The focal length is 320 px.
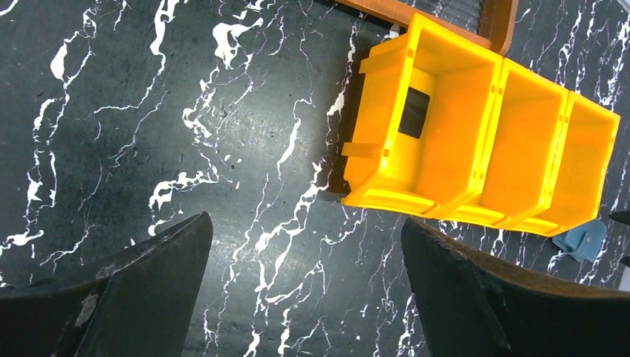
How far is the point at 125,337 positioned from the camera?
0.265ft

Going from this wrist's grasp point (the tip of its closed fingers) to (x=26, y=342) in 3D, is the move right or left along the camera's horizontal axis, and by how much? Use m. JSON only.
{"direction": "left", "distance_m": 0.047}

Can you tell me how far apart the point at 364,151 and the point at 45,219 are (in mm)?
273

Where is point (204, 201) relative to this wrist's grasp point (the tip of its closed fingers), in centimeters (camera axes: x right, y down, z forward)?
(-9.5, 0.0, 15.0)

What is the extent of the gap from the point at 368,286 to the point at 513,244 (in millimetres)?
264

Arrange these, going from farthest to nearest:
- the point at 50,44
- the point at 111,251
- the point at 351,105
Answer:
the point at 351,105 > the point at 111,251 > the point at 50,44

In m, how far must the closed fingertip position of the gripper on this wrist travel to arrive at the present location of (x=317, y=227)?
0.203

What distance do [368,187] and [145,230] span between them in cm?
20.4

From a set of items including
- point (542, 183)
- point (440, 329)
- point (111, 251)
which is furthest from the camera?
point (542, 183)

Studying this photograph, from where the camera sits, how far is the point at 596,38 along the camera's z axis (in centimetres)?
50.8

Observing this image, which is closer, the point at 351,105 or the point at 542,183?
the point at 351,105

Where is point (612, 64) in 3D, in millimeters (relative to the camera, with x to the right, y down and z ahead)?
(509, -197, 534)

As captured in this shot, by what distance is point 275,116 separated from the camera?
1.036 ft

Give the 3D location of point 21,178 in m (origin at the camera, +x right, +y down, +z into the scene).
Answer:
(-0.220, -0.002, 0.243)

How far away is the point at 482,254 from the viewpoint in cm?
9.5

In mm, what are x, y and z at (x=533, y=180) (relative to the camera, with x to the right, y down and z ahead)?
(269, -2, 381)

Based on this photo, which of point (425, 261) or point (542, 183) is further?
point (542, 183)

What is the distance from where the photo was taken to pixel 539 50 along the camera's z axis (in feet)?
1.508

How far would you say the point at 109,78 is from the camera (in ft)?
0.845

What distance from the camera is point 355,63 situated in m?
0.343

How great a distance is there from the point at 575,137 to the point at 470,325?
0.495 meters

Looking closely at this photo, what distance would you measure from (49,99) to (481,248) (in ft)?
1.711

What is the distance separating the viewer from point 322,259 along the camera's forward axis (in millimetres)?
357

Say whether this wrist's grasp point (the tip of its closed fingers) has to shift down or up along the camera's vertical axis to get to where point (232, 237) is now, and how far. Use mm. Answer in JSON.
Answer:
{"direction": "down", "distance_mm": 37}

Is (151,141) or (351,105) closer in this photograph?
(151,141)

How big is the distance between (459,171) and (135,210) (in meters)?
0.314

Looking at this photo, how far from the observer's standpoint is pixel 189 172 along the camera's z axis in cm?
29.1
